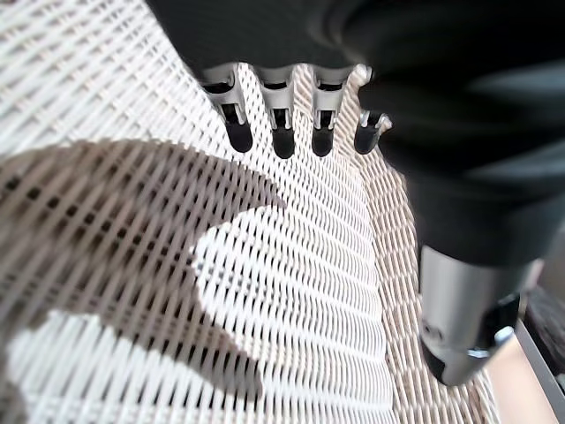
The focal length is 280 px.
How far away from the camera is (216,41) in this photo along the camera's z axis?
0.219 ft

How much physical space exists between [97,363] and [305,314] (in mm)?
103

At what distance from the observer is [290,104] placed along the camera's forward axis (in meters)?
0.12

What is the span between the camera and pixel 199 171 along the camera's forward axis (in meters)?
0.14

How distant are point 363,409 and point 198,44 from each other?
19.8 cm

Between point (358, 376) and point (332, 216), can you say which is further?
point (332, 216)

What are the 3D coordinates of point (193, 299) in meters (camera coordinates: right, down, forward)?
(-0.040, 0.030, 0.115)

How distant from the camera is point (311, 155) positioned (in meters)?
0.24

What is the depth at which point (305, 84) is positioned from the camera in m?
0.25

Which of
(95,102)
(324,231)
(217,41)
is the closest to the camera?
(217,41)

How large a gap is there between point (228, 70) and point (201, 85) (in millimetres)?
13

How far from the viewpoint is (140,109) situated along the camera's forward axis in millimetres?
130

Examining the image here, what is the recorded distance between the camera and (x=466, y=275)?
0.202ft

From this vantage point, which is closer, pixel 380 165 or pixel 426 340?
pixel 426 340

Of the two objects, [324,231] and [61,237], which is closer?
[61,237]

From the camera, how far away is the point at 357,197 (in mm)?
284

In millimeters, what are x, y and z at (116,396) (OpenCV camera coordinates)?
(-54, 53, 86)

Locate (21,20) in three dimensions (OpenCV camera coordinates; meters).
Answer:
(-0.104, -0.081, 0.104)

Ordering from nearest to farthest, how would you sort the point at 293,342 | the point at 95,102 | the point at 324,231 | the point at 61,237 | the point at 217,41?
the point at 217,41 → the point at 61,237 → the point at 95,102 → the point at 293,342 → the point at 324,231

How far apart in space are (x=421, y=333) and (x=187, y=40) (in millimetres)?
106

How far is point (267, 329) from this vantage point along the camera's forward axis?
137mm

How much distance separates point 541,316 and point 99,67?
1.937 ft

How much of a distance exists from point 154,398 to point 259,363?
4.7cm
